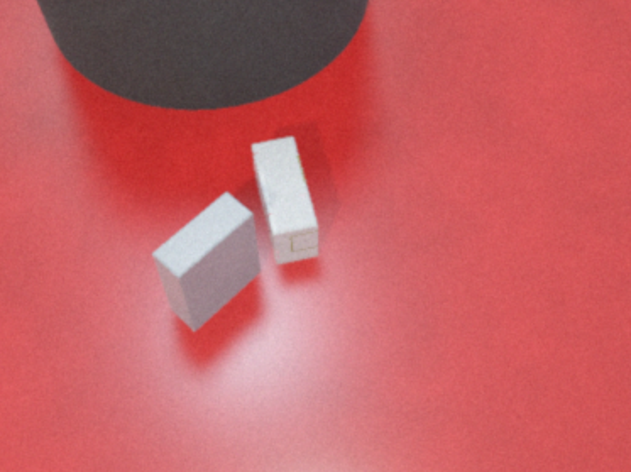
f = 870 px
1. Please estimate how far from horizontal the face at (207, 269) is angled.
90 deg.
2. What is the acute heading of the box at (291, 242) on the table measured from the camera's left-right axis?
77 deg.
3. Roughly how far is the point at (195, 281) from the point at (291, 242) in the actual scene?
58 mm.
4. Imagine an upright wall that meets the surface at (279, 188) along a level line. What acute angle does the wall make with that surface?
90 deg.
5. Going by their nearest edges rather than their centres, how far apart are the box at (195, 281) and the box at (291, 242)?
9 mm.
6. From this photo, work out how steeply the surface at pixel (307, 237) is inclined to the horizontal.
90 deg.
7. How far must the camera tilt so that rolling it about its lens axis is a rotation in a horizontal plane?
31 deg.
